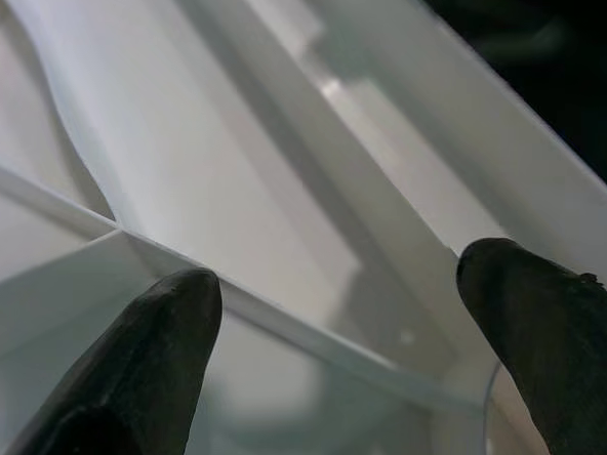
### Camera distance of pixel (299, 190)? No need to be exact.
16 centimeters

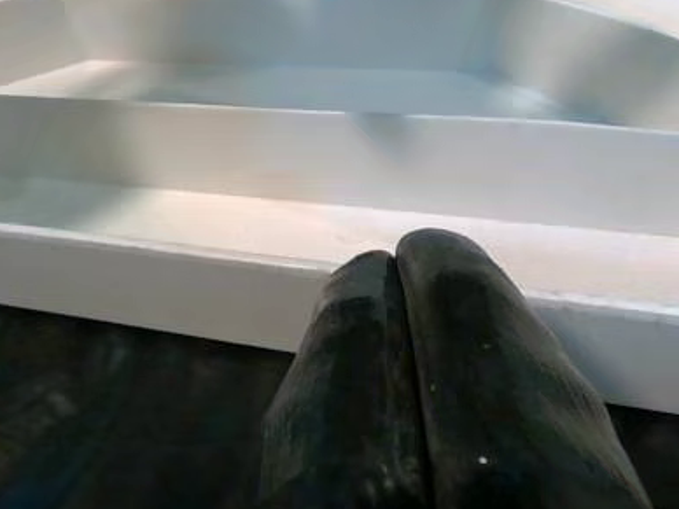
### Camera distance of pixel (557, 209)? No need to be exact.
14 centimeters

